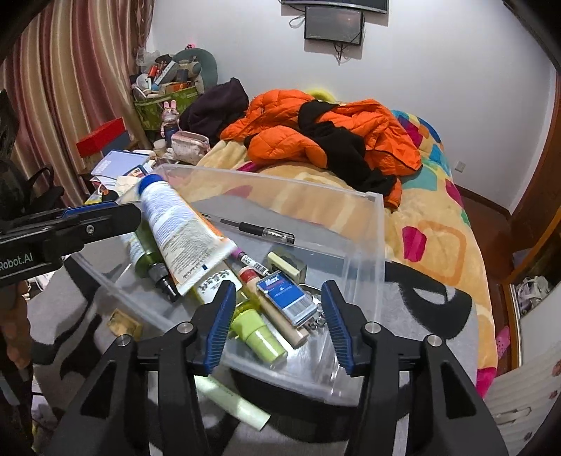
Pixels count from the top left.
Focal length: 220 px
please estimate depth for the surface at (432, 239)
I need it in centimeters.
42.5
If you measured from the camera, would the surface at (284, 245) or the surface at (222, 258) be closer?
surface at (222, 258)
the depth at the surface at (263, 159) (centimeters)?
50.5
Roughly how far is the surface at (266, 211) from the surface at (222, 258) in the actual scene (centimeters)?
7.7
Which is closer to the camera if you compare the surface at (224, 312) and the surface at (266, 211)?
surface at (224, 312)
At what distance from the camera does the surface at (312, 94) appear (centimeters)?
138.1
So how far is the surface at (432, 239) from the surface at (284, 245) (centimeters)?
41.8
